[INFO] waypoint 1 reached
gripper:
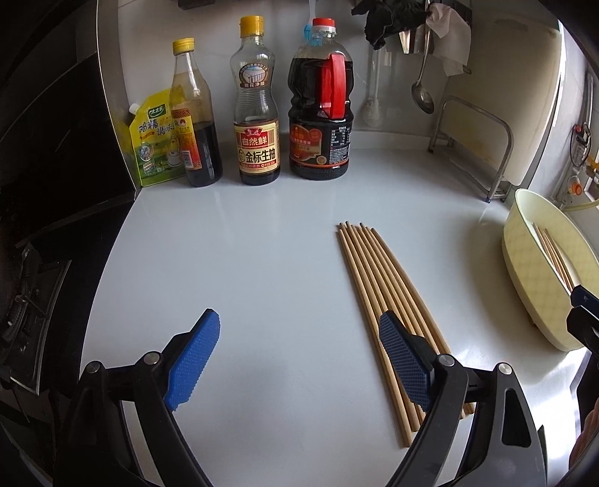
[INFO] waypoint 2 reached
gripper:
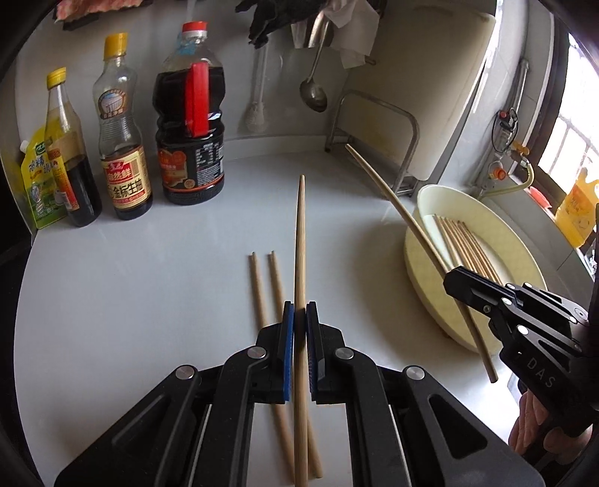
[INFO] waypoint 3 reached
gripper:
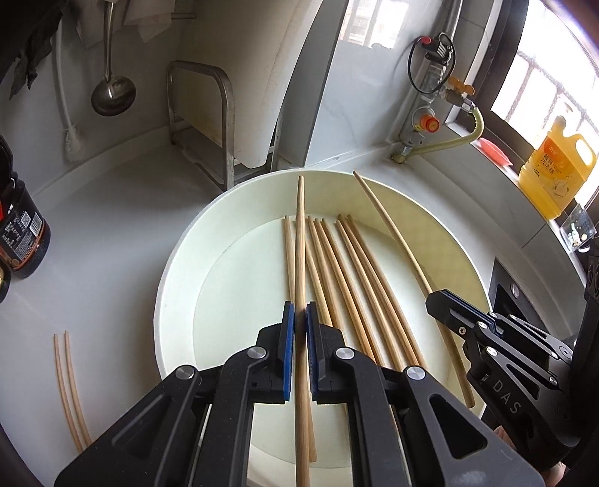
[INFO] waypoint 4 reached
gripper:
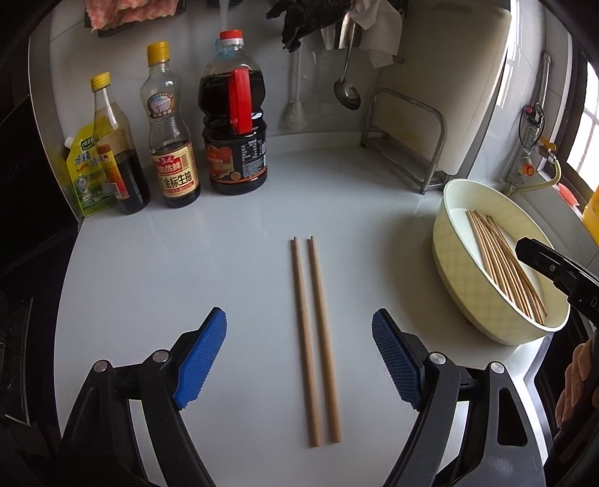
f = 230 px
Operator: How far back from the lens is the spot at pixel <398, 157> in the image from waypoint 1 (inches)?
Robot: about 17.1 inches
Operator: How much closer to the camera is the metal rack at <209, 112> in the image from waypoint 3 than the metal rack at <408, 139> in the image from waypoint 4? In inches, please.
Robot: 6.6 inches
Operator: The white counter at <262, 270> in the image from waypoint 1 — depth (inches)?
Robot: about 9.3 inches
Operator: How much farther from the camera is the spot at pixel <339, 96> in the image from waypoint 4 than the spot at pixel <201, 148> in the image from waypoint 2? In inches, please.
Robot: 4.0 inches
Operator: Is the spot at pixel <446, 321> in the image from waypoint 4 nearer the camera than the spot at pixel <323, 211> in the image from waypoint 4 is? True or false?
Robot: true
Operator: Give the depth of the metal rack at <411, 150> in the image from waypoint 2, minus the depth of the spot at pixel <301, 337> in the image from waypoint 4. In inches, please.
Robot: 4.5 inches
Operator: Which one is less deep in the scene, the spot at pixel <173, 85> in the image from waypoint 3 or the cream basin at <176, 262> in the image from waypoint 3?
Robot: the cream basin at <176, 262> in the image from waypoint 3
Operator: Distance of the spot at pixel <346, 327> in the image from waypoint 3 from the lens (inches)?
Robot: about 7.6 inches
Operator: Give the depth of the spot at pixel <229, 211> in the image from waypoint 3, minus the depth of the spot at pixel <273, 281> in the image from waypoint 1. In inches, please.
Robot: -1.3 inches
